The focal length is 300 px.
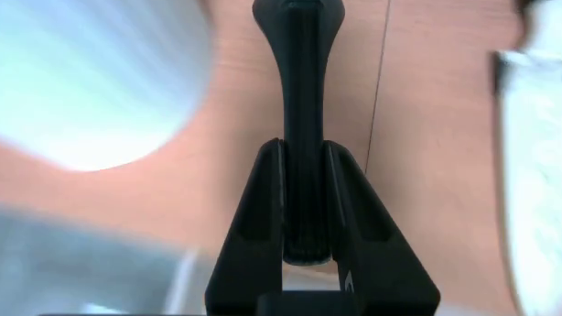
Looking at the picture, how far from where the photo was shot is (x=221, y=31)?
0.811ft

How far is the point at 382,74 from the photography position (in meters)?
0.228

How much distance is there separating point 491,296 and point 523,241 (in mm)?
37

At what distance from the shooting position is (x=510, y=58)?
20.4cm

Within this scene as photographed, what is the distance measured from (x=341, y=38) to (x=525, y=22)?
135 millimetres

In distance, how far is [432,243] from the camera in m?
0.188

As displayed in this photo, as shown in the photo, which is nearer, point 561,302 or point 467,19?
point 561,302

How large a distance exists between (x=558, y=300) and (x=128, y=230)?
273 mm

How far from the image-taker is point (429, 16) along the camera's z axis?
239 mm

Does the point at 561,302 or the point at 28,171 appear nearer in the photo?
the point at 561,302

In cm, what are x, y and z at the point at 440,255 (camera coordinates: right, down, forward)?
(9.9, 6.0, 18.5)

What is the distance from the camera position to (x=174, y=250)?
211 millimetres

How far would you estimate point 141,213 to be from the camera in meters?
0.219

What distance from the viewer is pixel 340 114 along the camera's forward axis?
0.222 m

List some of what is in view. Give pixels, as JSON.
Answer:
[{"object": "holder", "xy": [81, 76]}]

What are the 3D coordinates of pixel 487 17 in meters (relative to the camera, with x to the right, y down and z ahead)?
(0.160, -0.108, 0.230)

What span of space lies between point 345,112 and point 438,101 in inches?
2.62
